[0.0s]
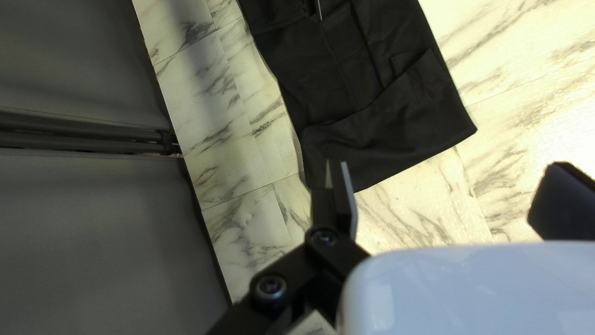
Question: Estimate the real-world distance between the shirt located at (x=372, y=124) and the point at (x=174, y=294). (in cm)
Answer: 41.6

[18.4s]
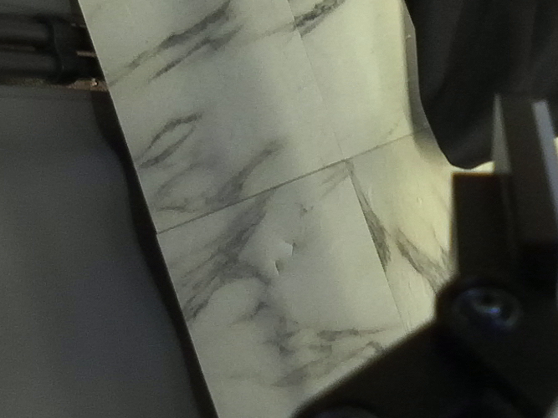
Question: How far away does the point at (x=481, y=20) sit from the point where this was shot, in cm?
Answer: 53.1

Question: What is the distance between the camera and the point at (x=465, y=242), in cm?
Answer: 11.8

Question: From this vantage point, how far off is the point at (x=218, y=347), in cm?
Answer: 66.3

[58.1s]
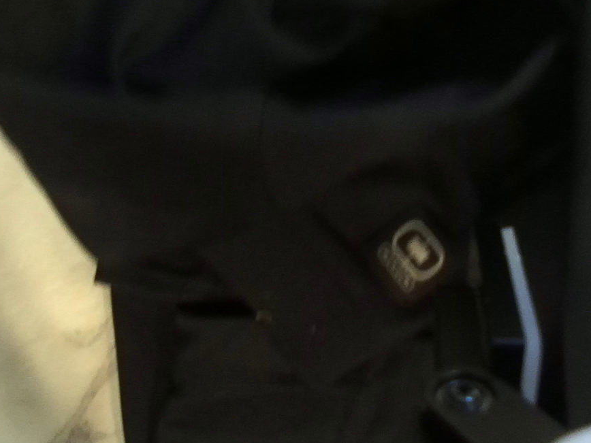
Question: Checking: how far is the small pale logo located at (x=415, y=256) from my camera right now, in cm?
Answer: 21.1

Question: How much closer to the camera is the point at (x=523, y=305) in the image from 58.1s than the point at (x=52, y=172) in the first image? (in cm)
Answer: 32.1

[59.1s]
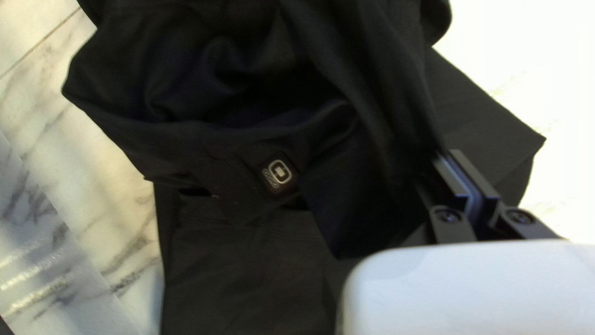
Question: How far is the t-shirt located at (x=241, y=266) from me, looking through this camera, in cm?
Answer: 26.6

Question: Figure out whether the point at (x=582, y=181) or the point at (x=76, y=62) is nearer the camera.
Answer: point at (x=76, y=62)

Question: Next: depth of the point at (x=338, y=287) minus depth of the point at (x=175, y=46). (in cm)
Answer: -9.5

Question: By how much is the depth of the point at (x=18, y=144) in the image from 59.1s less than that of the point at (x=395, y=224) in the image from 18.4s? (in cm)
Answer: 30.1

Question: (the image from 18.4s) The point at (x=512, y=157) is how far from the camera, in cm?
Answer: 11.9

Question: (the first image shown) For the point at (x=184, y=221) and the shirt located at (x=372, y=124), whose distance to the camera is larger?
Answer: point at (x=184, y=221)

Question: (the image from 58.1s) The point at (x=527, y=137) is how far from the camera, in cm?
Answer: 18.4

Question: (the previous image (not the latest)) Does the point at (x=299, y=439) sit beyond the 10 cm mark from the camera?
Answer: Yes

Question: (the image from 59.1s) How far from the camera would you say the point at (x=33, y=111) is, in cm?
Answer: 28.2

